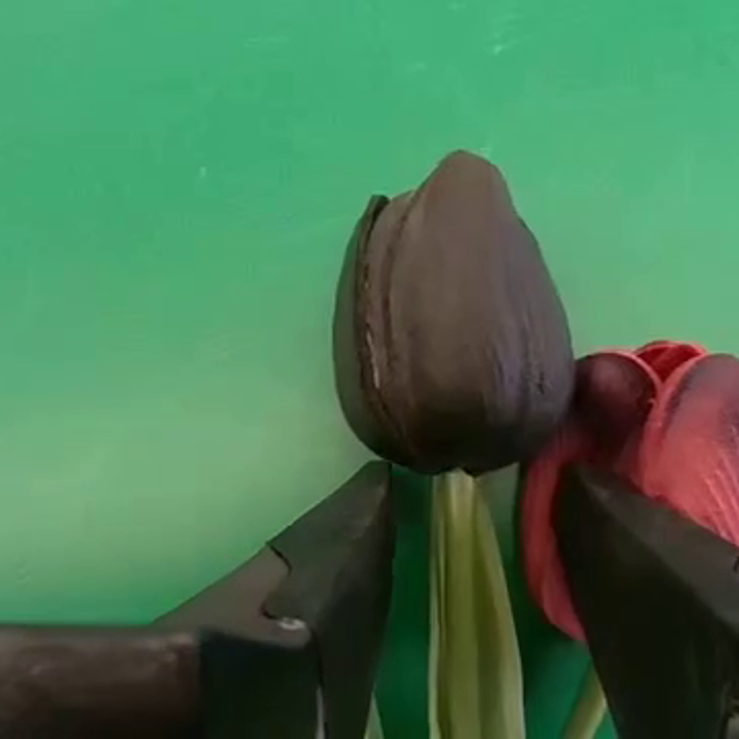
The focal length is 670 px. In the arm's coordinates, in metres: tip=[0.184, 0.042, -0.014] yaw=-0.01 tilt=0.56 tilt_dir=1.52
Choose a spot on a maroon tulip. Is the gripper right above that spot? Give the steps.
Maroon tulip: pixel (452, 319)
Going straight down, the gripper lands at: (458, 493)
Offset right in the image ≈ -0.003 m
Offset up in the image ≈ 0.021 m
Image right, in the arm's axes = (cos(yaw), sin(yaw)) = (cos(-0.01), sin(-0.01)) = (1.000, -0.010)
Image up, in the arm's axes = (-sin(yaw), cos(yaw)) = (0.010, 1.000)
Move = offset right × image right + offset up × image up = -0.003 × (1.000, -0.010) + 0.021 × (0.010, 1.000) = (-0.003, 0.021) m
Target = tip + move = (0.184, 0.042) + (-0.003, 0.021) = (0.181, 0.063) m
Length of the move = √((-0.003)² + 0.021²) = 0.021 m
Lined up (within 0.02 m)? 0.021 ≥ 0.02, so no
